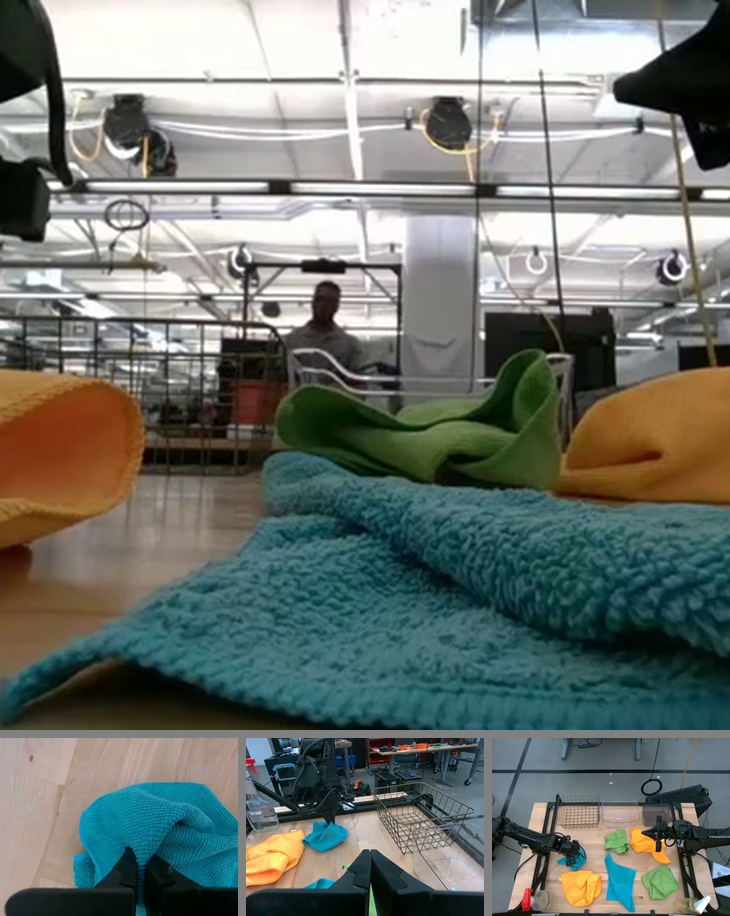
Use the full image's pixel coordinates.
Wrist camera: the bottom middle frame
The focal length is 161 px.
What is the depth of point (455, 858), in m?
0.446
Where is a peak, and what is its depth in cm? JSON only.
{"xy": [328, 827], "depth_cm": 51.5}
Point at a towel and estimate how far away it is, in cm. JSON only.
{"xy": [322, 837], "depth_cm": 51.6}
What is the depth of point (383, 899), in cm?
7.3
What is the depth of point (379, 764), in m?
3.924
